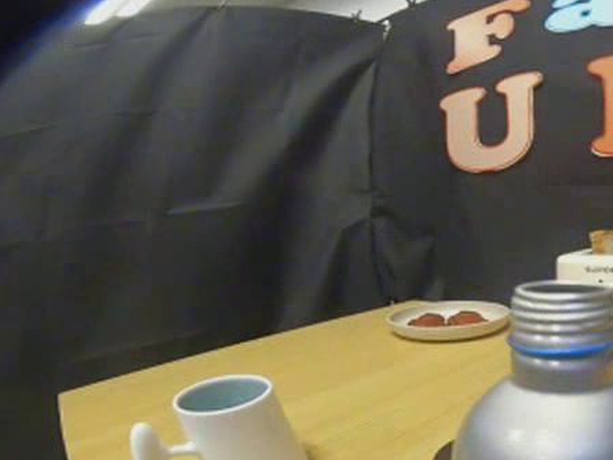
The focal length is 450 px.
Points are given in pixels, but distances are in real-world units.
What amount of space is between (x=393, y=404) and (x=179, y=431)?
0.247 meters

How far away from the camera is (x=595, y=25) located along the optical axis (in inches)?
28.85

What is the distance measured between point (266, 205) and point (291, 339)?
1.269 feet

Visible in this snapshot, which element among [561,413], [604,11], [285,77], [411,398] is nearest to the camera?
[561,413]

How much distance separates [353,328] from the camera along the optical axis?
0.865m

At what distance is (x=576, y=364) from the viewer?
0.315ft

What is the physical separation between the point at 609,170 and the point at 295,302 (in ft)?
2.501

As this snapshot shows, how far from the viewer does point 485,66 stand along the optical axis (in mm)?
994

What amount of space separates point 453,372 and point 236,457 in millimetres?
330

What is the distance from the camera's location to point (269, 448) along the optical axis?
11.17 inches

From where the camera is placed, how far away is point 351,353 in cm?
67.1

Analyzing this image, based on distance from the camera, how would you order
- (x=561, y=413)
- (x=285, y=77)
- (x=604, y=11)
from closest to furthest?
1. (x=561, y=413)
2. (x=604, y=11)
3. (x=285, y=77)

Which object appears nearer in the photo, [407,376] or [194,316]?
[407,376]

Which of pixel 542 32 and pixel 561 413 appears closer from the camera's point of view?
pixel 561 413

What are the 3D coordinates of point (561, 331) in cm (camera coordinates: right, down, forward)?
(6.4, 2.9, 9.9)

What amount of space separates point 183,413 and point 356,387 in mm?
271

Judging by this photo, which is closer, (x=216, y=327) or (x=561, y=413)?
(x=561, y=413)

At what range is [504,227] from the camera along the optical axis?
0.956 meters

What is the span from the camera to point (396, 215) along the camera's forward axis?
1.160 metres

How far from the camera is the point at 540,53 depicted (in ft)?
2.807

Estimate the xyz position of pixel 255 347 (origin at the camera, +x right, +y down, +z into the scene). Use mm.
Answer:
(-103, 233, 814)

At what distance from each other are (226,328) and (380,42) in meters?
0.992

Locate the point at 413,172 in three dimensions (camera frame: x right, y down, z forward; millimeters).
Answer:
(266, -169, 1149)
